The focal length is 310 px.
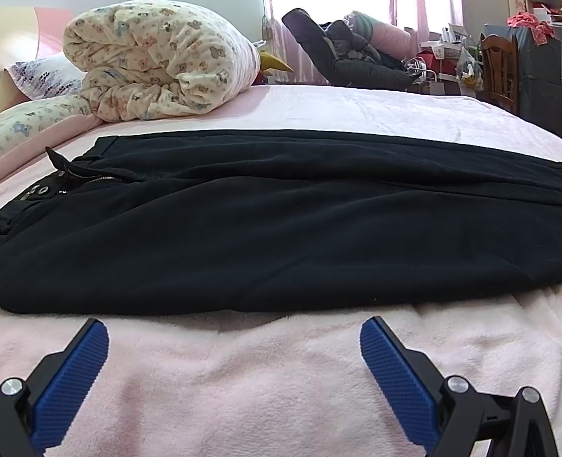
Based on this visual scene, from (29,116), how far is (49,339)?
0.580 meters

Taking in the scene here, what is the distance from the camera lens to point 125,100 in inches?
25.98

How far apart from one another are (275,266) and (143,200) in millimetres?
151

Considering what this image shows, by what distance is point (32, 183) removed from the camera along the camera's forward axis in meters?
0.346

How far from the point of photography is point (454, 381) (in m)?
0.068

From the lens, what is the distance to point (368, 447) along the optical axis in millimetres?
90

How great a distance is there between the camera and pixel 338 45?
4.772ft

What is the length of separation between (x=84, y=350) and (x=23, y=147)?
57.4 centimetres

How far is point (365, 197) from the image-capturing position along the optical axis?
0.896 feet

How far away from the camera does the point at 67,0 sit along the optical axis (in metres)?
1.013

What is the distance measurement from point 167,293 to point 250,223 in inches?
3.80

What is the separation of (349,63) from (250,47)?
78.4 centimetres

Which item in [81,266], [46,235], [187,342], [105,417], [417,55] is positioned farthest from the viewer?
[417,55]

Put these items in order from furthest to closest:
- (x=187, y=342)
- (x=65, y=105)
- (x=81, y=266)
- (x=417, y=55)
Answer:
(x=417, y=55), (x=65, y=105), (x=81, y=266), (x=187, y=342)

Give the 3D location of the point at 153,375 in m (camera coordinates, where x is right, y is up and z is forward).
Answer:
(-0.054, -0.064, 0.114)

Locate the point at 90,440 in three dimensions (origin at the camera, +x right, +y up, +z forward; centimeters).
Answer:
(-7.1, -8.4, 8.1)

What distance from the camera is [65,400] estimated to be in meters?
0.061

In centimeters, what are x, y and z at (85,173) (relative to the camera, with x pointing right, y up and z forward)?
(-22.5, 6.7, 30.1)

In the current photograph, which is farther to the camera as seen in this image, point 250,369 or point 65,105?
point 65,105

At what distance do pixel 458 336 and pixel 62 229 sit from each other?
295 mm

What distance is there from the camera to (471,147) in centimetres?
44.1

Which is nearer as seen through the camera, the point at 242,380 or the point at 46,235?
the point at 242,380

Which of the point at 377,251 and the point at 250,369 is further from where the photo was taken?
the point at 377,251
